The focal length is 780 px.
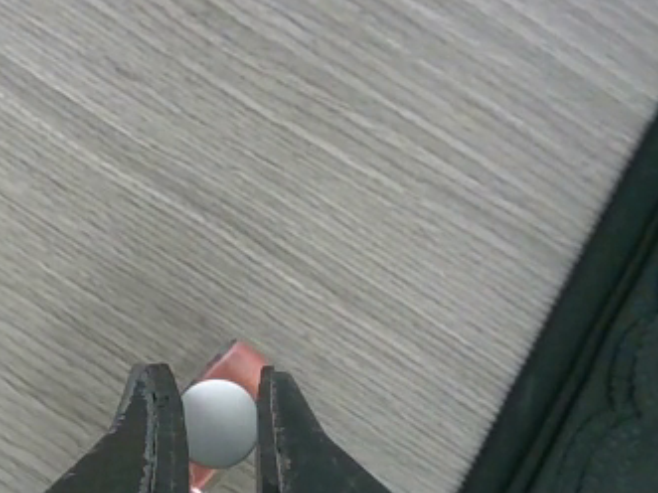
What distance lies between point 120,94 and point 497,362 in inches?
5.02

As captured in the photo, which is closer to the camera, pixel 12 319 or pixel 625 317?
pixel 12 319

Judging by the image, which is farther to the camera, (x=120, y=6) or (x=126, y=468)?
(x=120, y=6)

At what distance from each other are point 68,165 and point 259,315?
6.5 centimetres

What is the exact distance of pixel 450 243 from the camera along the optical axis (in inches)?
8.81

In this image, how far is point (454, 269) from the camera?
22.3 centimetres

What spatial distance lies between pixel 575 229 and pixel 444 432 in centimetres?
7.0

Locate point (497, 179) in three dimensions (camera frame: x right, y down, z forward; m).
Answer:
(0.047, -0.018, 0.230)

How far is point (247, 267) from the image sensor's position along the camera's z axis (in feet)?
0.692

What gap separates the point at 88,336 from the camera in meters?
0.199

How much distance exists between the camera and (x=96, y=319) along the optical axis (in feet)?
0.657

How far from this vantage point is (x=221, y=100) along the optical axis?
8.58 inches

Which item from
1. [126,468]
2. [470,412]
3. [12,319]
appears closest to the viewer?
[126,468]

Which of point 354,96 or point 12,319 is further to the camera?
point 354,96

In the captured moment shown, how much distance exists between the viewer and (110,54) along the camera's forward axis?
214 millimetres

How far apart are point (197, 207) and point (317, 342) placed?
49 millimetres

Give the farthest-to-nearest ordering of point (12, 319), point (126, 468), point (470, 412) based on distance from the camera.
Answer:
point (470, 412), point (12, 319), point (126, 468)

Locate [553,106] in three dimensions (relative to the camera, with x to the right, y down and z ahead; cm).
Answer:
(6.4, -4.0, 23.8)

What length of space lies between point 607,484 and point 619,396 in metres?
0.024

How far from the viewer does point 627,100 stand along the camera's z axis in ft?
0.797

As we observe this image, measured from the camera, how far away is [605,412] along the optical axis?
21.7 cm

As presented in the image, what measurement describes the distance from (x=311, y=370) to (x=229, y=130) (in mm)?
70

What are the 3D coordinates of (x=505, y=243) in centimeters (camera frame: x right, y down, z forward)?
(4.9, 0.0, 22.7)
